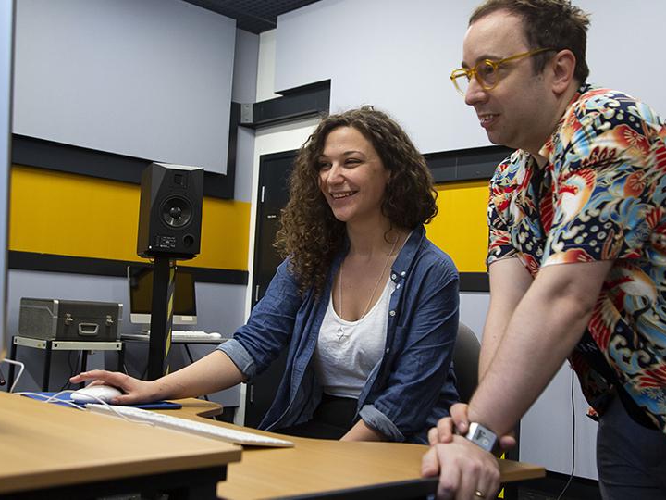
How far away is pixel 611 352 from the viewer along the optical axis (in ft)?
4.06

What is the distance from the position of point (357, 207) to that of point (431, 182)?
9.9 inches

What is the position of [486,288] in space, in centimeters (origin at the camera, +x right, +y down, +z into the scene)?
(84, 21, 415)

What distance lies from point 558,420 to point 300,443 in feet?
9.42

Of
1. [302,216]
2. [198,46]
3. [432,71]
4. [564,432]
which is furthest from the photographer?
[198,46]

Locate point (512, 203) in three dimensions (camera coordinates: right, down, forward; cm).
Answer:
(35, -9, 146)

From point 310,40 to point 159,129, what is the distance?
125 centimetres

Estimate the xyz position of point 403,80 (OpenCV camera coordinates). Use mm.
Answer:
(440, -1056, 4707)

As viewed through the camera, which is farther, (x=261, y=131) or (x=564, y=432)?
(x=261, y=131)

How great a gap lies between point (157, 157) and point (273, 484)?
4.66 metres

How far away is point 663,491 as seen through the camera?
129 centimetres

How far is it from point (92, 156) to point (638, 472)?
4427 mm

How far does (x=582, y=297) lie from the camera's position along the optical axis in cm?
114

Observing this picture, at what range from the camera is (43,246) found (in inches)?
190

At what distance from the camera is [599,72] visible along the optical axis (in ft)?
12.7

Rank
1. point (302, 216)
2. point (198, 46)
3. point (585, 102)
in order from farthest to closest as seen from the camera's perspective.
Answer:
1. point (198, 46)
2. point (302, 216)
3. point (585, 102)

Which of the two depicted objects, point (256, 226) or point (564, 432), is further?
point (256, 226)

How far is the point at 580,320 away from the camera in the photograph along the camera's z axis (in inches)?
45.3

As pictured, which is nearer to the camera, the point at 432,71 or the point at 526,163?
the point at 526,163

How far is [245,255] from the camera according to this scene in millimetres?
5993

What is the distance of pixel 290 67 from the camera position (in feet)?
18.1

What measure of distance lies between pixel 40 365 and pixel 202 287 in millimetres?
1332

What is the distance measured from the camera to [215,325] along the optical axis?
574 cm
